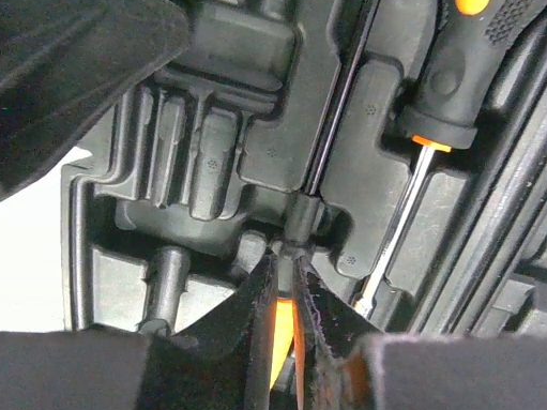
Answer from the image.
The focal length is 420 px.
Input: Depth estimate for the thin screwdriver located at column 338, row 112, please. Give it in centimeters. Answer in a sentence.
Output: I'd say 13.6 cm.
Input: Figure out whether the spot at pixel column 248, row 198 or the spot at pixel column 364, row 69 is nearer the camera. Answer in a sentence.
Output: The spot at pixel column 364, row 69 is nearer.
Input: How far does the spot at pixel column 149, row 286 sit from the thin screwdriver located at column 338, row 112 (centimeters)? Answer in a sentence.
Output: It's about 10.2 cm.
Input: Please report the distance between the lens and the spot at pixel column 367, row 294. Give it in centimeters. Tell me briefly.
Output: Roughly 16.1 cm.
